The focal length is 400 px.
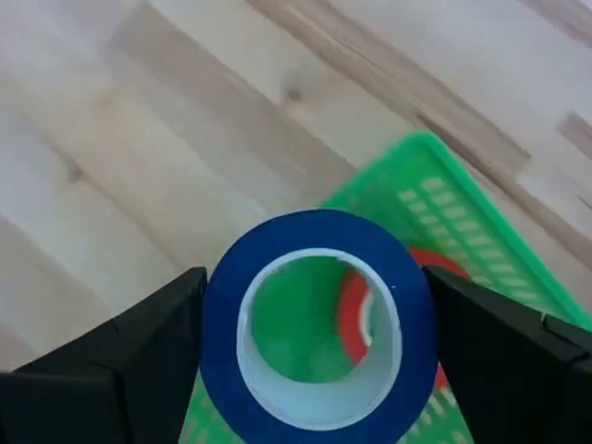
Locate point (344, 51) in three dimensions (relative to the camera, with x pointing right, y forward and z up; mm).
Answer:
(24, 201, 85)

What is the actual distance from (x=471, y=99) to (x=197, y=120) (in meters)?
0.137

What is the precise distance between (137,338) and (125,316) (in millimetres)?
11

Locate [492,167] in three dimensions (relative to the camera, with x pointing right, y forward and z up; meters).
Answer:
(0.096, 0.199, 0.027)

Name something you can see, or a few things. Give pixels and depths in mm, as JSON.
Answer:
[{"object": "blue tape roll", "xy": [318, 323], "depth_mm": 197}]

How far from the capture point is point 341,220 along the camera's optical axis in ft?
0.323

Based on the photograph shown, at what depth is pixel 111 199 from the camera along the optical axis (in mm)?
205

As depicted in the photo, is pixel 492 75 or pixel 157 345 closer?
pixel 157 345

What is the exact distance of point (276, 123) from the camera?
0.203m

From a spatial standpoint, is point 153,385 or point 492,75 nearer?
point 153,385

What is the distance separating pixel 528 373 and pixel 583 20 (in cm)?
20.6

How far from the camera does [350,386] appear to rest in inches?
4.34

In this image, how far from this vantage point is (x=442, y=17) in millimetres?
199

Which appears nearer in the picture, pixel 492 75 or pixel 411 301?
pixel 411 301

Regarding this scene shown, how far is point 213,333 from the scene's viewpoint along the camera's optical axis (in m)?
0.096

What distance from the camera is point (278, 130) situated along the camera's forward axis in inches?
7.98

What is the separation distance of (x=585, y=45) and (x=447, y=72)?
67 millimetres

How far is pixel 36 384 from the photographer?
42mm
